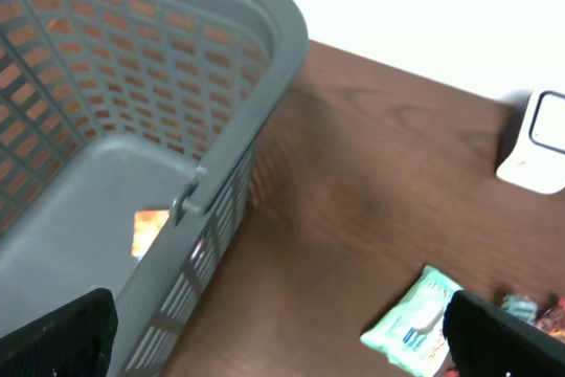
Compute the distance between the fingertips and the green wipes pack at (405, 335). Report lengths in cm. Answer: 32.8
